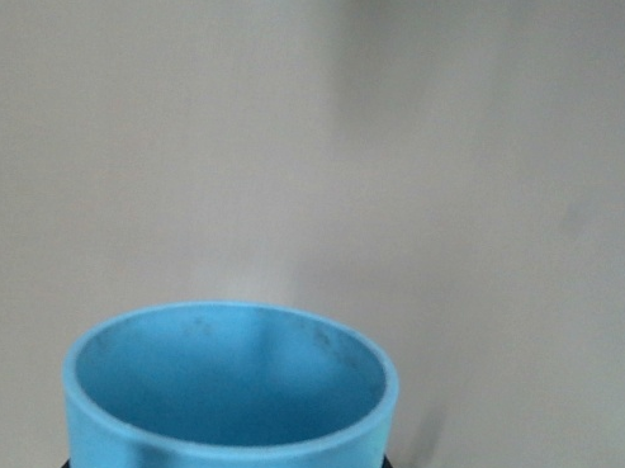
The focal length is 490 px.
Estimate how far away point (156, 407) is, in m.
0.14
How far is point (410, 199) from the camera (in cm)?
38.1
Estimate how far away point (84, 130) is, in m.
0.39
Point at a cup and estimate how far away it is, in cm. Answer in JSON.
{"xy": [228, 424], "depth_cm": 15.2}
